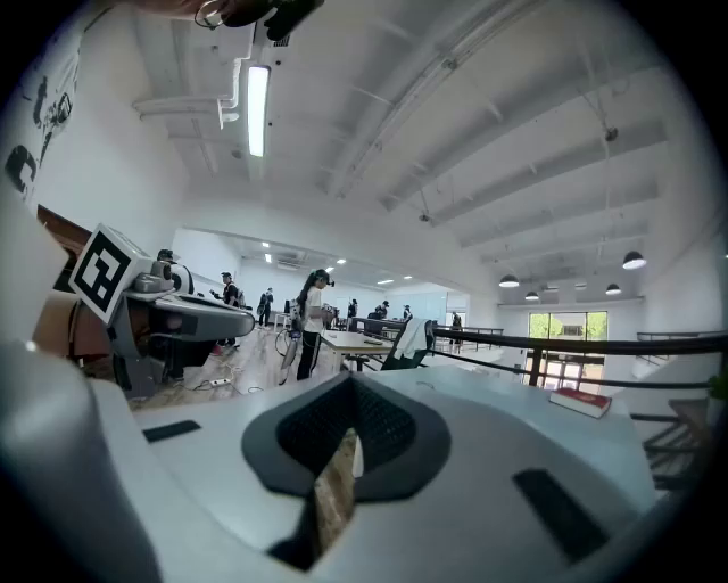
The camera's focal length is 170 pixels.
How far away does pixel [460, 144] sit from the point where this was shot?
1.95 m

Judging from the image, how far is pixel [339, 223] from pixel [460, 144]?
2.63 m

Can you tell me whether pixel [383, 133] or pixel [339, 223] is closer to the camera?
Pixel [383, 133]

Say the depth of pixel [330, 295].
5.61 m

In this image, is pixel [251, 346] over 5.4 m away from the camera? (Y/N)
N

